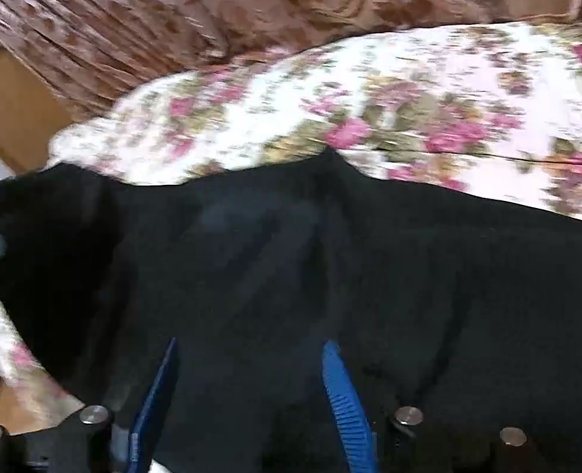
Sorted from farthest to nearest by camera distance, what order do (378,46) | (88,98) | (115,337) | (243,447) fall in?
(88,98), (378,46), (115,337), (243,447)

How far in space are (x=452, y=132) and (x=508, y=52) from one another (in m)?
0.15

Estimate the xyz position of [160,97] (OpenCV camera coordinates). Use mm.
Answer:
(-243, -267, 630)

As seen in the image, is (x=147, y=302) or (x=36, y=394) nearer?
(x=147, y=302)

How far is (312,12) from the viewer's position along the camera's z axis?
18.37 inches

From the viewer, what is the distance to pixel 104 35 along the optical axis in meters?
0.57

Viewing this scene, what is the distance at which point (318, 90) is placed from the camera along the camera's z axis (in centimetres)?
40.2

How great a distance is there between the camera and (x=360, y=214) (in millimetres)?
215

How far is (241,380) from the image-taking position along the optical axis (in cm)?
19.7

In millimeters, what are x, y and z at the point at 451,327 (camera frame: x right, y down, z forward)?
(79, 43, 162)

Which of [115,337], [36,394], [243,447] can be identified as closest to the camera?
[243,447]

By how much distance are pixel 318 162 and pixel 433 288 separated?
0.12 metres

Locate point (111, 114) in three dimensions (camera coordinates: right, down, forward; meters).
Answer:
(-0.424, -0.300, 0.773)

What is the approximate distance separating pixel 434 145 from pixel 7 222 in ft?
1.01

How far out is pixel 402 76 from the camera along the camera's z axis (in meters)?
0.35

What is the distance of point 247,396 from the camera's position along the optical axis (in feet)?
0.62

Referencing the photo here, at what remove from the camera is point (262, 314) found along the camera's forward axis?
0.22m

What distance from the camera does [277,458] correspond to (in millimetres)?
162

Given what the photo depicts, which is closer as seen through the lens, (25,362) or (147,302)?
(147,302)

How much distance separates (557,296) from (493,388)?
5.7cm

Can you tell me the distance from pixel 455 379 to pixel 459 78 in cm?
28.5

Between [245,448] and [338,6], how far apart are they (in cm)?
53.0

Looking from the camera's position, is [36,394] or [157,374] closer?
[157,374]
